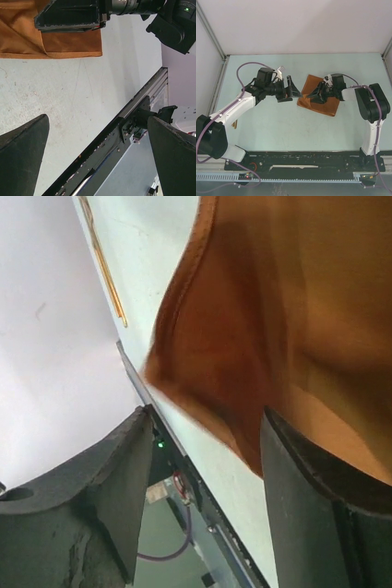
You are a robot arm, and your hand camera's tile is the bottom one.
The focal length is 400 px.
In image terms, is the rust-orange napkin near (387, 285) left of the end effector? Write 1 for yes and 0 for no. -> 0
